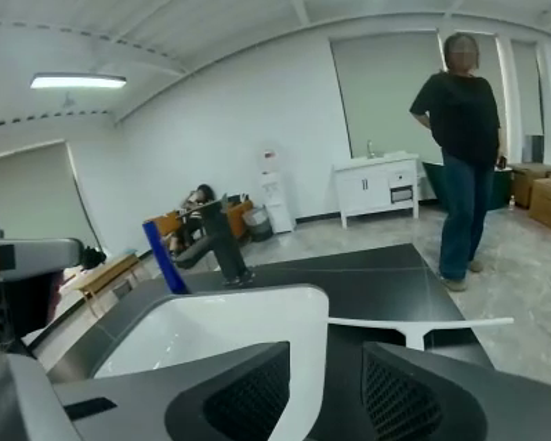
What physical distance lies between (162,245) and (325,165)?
8.640 ft

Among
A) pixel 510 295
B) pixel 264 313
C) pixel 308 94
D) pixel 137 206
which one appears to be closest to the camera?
pixel 264 313

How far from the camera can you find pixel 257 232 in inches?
113.15

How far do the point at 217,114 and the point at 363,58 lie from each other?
219.0cm

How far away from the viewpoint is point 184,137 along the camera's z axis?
3.323 metres

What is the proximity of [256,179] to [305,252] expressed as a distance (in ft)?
4.931

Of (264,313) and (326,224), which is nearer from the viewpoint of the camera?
(264,313)

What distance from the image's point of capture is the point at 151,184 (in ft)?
12.471

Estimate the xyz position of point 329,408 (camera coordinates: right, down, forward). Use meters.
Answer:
(0.044, 0.187, 0.156)

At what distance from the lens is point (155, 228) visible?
0.496m

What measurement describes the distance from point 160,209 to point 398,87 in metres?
4.366

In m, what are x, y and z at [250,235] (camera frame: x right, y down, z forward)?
(-0.367, 0.220, 3.099)

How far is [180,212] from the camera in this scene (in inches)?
147.21

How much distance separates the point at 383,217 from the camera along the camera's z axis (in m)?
2.447

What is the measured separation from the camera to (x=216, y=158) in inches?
129.05

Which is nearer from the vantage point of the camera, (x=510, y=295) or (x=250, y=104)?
(x=510, y=295)

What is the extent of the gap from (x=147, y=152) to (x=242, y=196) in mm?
2058

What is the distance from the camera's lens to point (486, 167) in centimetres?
84.2

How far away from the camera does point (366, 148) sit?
259.9 cm

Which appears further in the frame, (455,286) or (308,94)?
(308,94)

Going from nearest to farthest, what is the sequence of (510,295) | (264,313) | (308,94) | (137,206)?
(264,313) < (510,295) < (308,94) < (137,206)

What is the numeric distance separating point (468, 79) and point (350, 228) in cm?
196.4

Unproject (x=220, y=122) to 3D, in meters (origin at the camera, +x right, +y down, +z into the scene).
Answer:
(-0.863, -1.463, 3.079)
